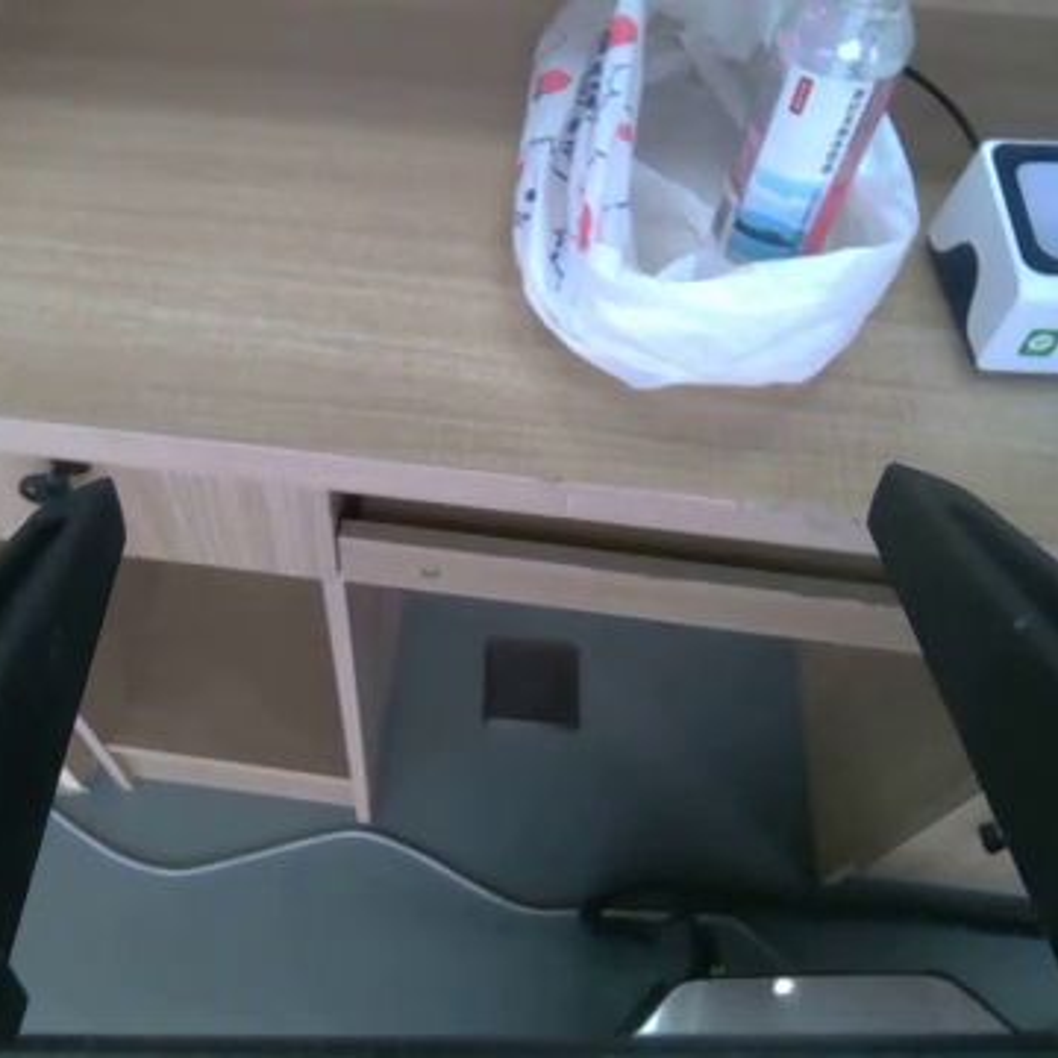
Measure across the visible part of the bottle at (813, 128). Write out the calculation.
Actual size ≈ 5.2 cm
Edge pixels: (756, 103), (863, 150)
Size in the image = √((863 − 756)² + (150 − 103)²) = 117 px
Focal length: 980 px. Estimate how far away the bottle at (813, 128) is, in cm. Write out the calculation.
Distance = focal length × actual size / size in the image = 980 × 5.2 / 117 = 43.6 cm
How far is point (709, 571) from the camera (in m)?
0.545
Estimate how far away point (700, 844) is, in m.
1.077
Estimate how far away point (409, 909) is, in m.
1.043
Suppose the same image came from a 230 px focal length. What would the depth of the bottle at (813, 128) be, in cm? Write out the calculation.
Distance = focal length × actual size / size in the image = 230 × 5.2 / 117 = 10.2 cm
